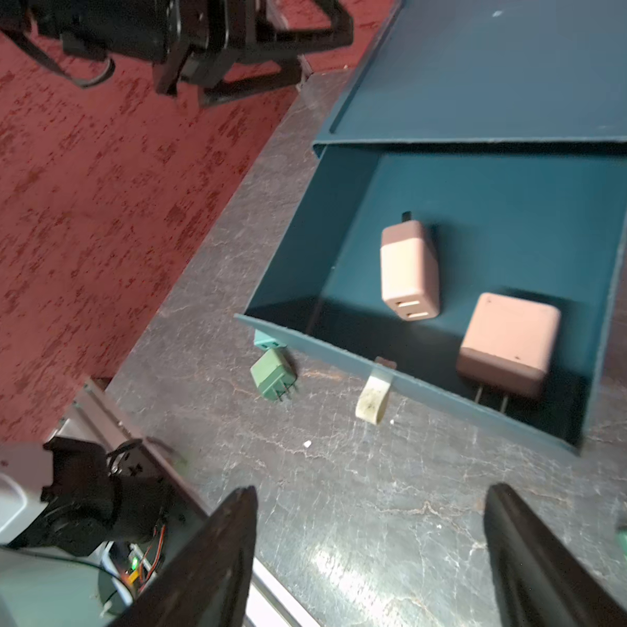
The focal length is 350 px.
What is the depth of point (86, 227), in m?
0.57
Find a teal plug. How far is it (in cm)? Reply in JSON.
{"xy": [273, 375], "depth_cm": 42.1}
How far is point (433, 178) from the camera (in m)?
0.27
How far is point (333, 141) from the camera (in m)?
0.22
